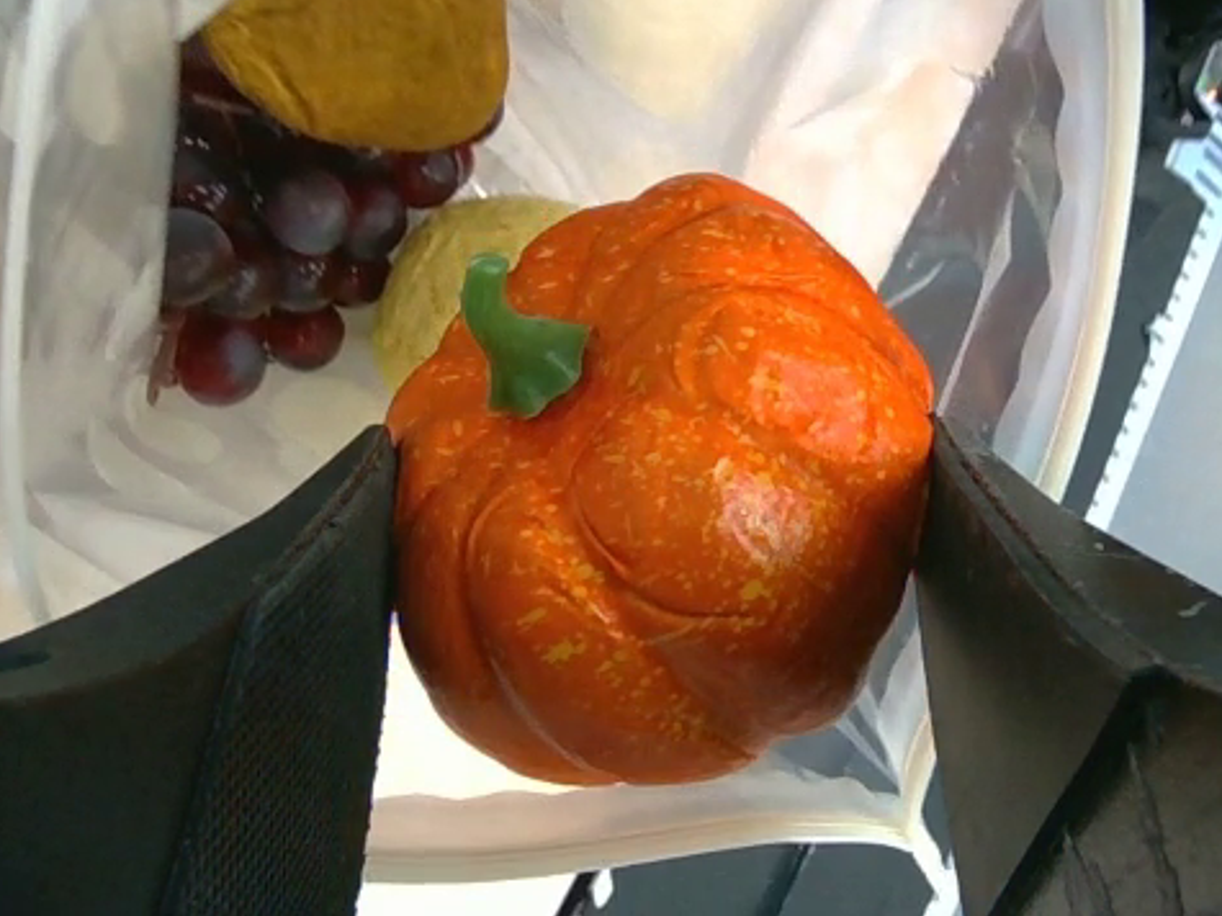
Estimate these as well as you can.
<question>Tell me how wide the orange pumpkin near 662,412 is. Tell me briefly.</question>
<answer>About 6 centimetres, judging by the image.</answer>
